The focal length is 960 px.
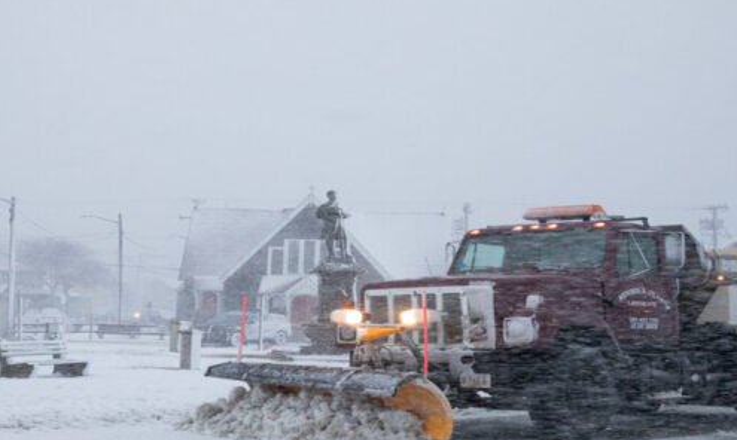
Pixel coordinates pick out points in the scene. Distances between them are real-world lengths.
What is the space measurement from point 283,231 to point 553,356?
41.5 metres

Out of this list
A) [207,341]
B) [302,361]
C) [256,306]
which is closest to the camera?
[302,361]

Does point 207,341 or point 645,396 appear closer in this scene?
point 645,396

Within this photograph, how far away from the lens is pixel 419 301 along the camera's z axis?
9797 millimetres

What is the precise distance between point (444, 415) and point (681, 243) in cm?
357

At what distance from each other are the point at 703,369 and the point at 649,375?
1125 mm

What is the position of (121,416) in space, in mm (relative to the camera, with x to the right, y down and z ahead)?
(-2954, 2359, 11408)

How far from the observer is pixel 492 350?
938 centimetres

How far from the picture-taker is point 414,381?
330 inches

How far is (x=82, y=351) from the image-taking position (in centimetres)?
2833

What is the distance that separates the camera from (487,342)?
30.8 feet

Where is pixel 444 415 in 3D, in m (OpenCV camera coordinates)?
(0.67, 1.73, 8.53)

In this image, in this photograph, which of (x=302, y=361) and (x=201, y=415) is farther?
(x=302, y=361)

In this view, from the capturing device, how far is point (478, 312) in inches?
372

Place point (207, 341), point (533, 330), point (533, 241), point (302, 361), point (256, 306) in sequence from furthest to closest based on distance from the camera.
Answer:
point (256, 306)
point (207, 341)
point (302, 361)
point (533, 241)
point (533, 330)

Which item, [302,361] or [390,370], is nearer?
[390,370]

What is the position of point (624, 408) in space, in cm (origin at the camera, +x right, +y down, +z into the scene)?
(308, 227, 1175)

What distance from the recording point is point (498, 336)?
30.9 ft

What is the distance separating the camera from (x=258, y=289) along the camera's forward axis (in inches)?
2020

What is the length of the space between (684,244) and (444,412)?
3636 millimetres

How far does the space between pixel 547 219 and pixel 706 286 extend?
6.38 ft

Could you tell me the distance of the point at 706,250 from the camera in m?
11.2

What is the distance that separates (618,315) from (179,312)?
51382 mm
